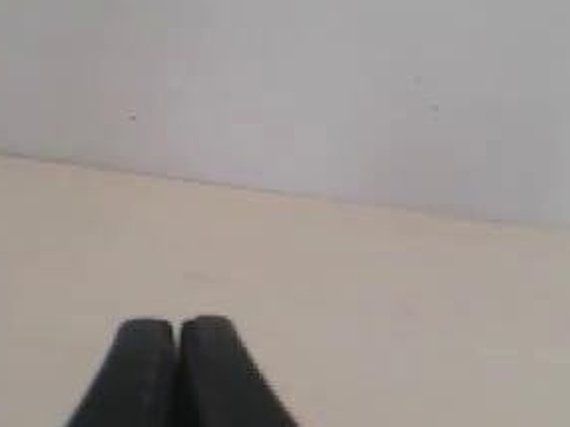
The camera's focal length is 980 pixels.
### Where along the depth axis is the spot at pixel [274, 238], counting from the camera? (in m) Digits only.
0.648

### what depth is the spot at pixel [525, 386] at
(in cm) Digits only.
53.9

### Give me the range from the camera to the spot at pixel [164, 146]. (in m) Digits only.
0.710

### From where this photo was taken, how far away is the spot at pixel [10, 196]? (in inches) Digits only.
25.7

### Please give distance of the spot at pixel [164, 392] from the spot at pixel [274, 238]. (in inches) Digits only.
21.6

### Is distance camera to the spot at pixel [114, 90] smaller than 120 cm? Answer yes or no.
yes

